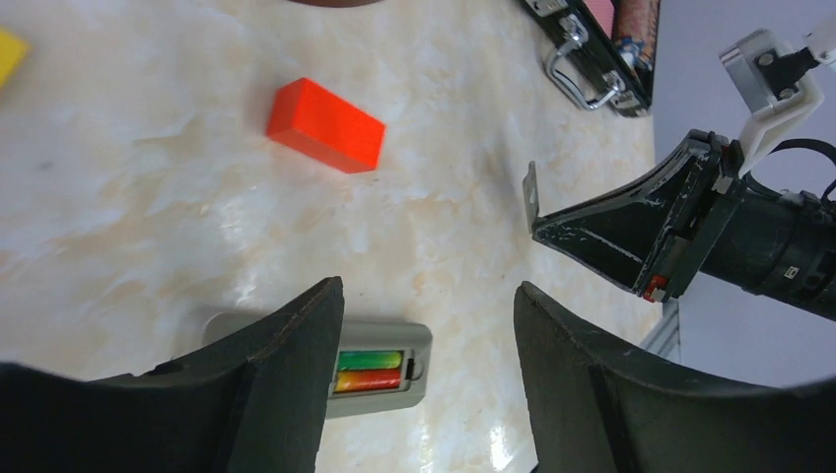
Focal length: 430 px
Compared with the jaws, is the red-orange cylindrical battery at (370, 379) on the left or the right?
Left.
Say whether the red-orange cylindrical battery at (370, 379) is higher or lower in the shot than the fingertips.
Lower.
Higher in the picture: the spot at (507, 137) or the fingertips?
The spot at (507, 137).
